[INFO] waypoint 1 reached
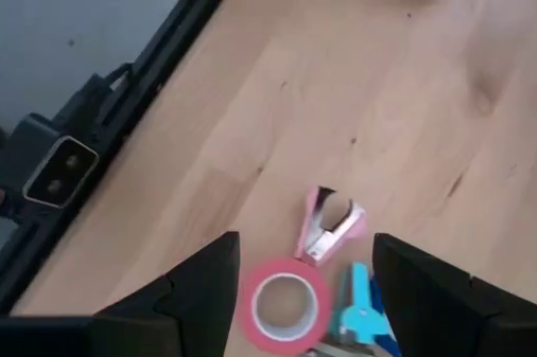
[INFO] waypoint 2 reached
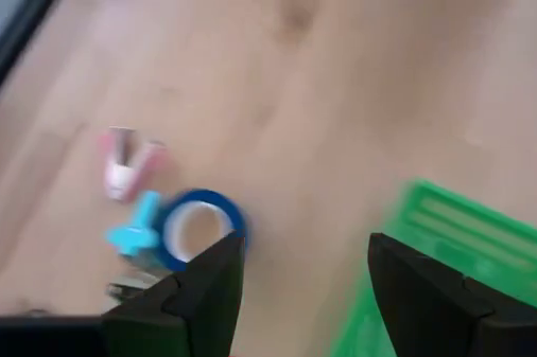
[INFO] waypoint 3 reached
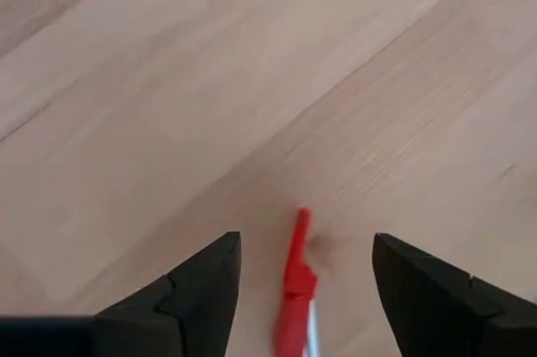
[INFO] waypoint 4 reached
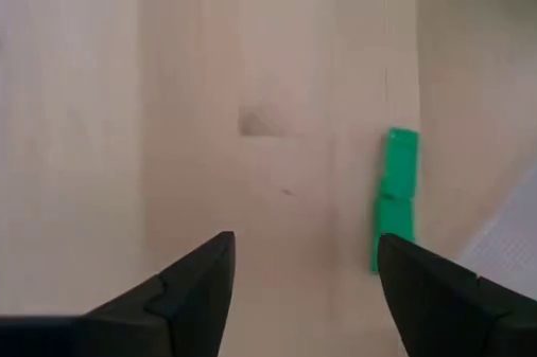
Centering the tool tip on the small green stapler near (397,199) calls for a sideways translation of 49 mm to the right.
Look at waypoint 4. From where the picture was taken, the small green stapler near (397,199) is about 173 mm away.
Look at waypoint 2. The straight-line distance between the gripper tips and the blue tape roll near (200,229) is 167 mm.
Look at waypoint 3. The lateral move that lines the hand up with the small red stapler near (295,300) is 3 mm to the left.
